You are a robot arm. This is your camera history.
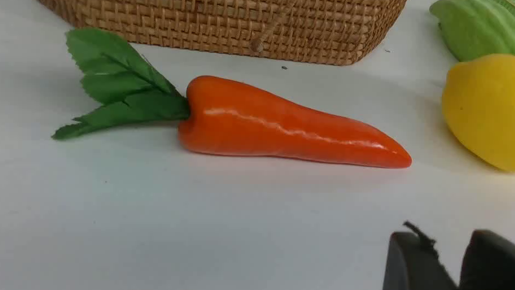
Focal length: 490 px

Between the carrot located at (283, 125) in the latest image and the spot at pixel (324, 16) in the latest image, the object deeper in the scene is the spot at pixel (324, 16) in the latest image.
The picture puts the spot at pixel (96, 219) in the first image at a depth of 8.8 inches.
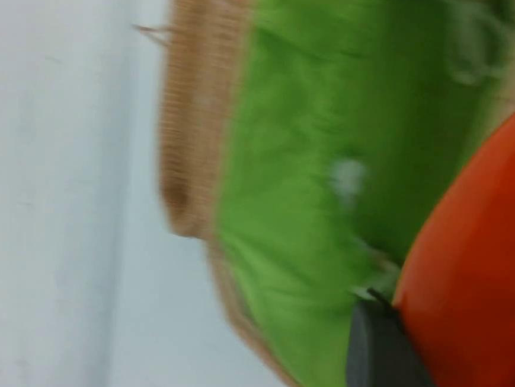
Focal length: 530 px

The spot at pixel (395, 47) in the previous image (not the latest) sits 16.5 inches from the camera.
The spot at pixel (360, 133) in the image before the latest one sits 11.0 inches from the camera.
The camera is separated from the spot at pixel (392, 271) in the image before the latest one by 4.3 inches.
